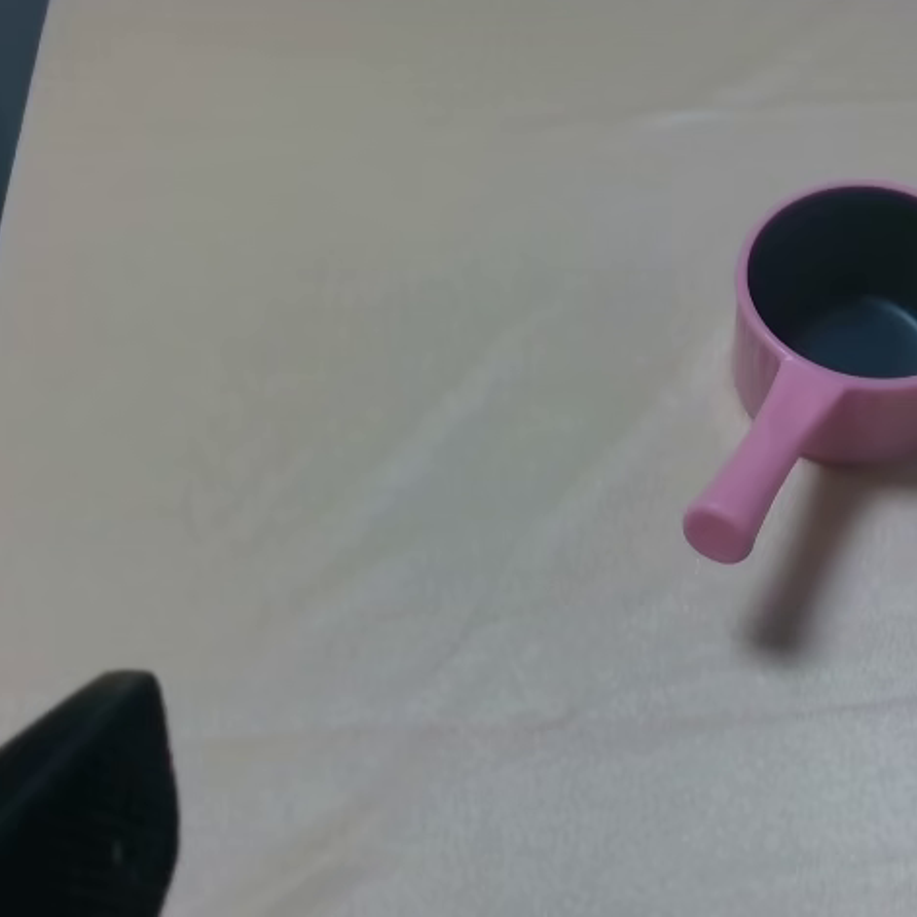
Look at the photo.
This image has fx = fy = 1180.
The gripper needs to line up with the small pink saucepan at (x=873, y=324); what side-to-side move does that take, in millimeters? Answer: right: 116
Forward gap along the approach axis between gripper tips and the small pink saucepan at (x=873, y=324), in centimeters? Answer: 32
